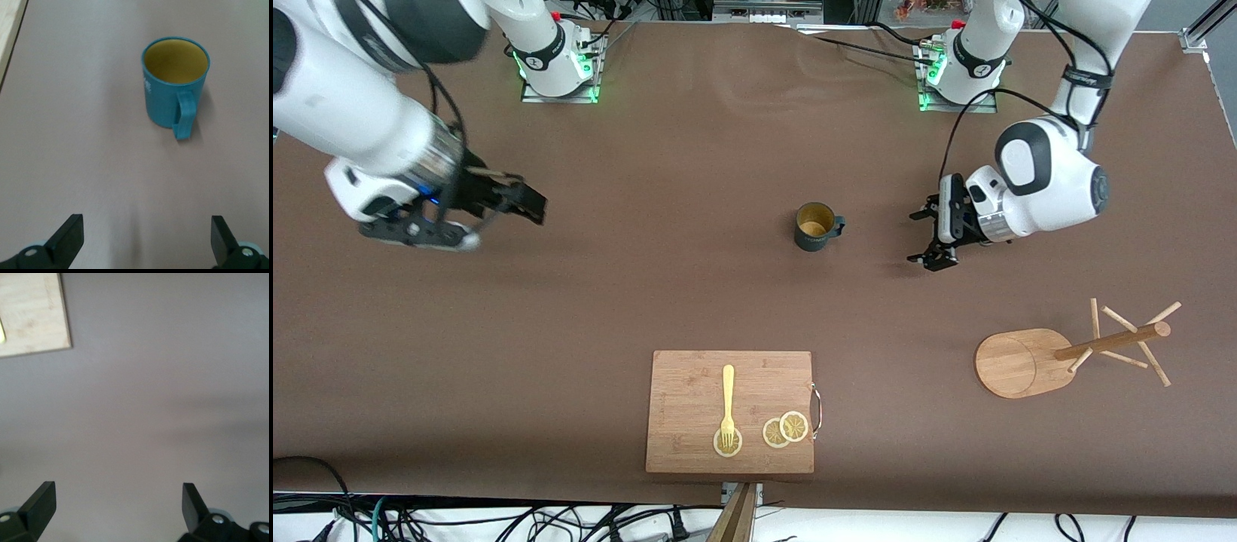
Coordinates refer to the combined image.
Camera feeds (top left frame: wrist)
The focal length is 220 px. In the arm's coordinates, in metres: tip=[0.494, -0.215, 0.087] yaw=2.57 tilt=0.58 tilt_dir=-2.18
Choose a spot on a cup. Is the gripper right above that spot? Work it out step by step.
Cup: pixel (174, 90)
Going straight down, the gripper lands at: (151, 229)
Error right in the image ≈ 0.027 m
Error up in the image ≈ 0.137 m
Image right, in the arm's axes = (cos(yaw), sin(yaw)) = (cos(2.57), sin(2.57)) = (-0.841, 0.541)
Image up, in the arm's axes = (-sin(yaw), cos(yaw)) = (-0.541, -0.841)
Move = error right · image right + error up · image up = 0.027 · (-0.841, 0.541) + 0.137 · (-0.541, -0.841) = (-0.097, -0.101) m
New position = tip + move = (0.494, -0.215) + (-0.097, -0.101) = (0.397, -0.316) m
Distance to move = √((-0.097)² + (-0.101)²) = 0.140 m
Lined up (within 0.02 m)? 0.140 ≥ 0.02, so no
